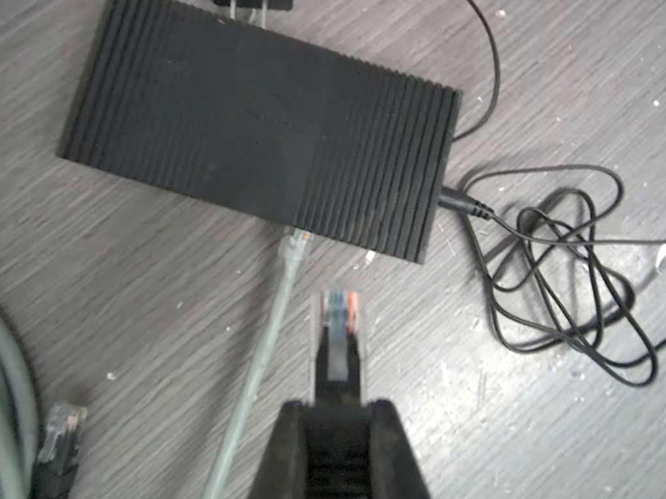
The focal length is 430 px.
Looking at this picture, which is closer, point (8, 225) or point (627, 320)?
point (8, 225)

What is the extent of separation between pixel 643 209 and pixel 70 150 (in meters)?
0.244

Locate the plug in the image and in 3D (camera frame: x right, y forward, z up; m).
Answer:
(340, 320), at (0.002, 0.096, -0.013)

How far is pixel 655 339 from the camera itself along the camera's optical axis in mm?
203

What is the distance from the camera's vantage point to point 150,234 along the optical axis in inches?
7.24

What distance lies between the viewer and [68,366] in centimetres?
18.4

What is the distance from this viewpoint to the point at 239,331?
0.189 meters

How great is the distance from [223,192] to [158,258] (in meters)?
0.047

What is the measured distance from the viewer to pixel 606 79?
196 mm

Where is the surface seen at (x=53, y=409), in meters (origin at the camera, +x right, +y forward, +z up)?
(-0.109, 0.180, -0.057)

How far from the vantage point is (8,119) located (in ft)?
0.579

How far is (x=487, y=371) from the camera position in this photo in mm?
198

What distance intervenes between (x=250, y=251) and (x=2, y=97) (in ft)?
0.397

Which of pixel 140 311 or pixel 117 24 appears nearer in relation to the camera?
pixel 117 24

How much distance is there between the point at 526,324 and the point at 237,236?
0.125 metres

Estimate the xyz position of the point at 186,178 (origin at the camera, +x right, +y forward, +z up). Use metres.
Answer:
(-0.054, 0.158, 0.025)

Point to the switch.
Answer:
(262,119)

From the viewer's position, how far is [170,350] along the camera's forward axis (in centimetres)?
18.7

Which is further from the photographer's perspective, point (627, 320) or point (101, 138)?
point (627, 320)
